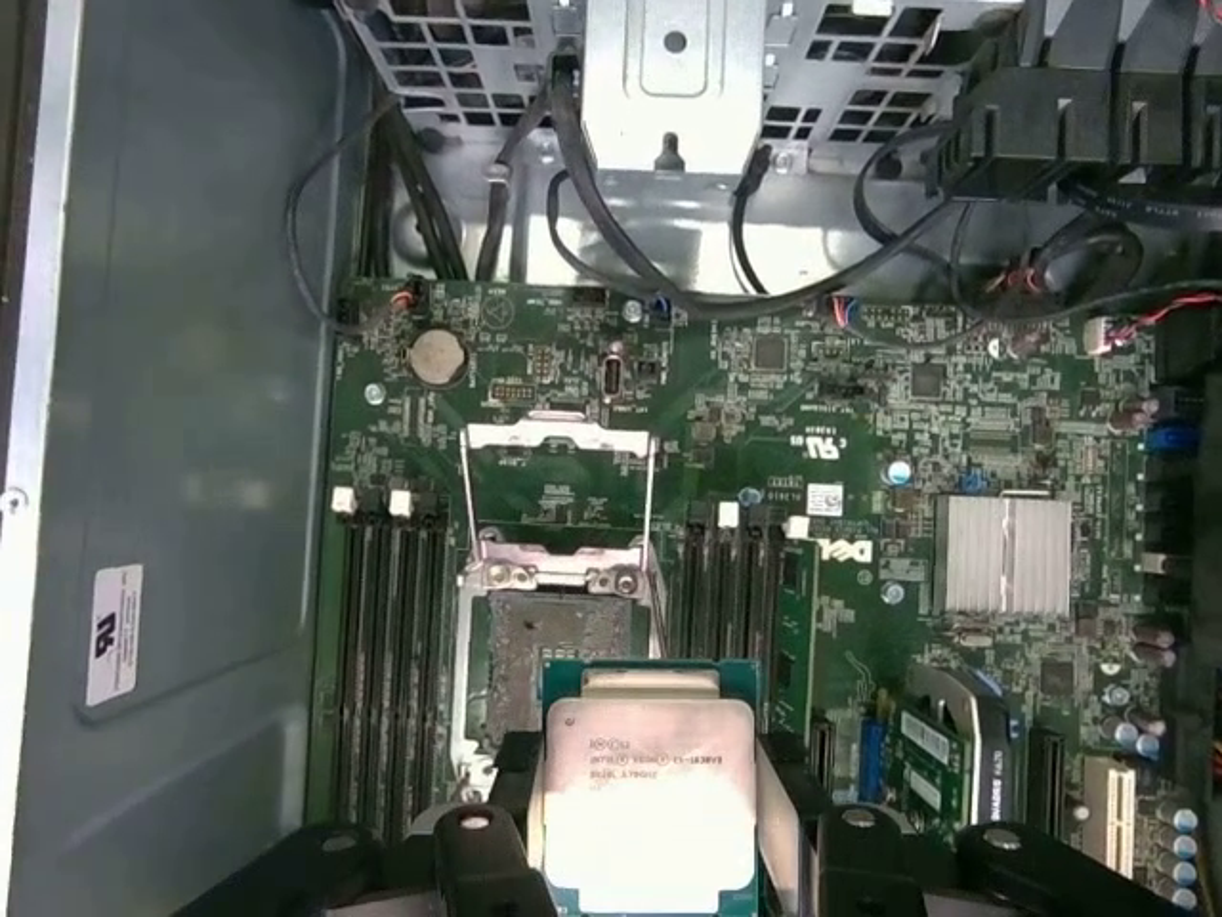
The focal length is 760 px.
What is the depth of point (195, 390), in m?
0.197
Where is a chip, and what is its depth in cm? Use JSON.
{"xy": [770, 344], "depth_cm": 28.0}
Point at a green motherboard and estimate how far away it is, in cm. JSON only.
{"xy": [795, 488], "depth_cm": 27.8}
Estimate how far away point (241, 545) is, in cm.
22.7
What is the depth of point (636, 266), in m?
0.240
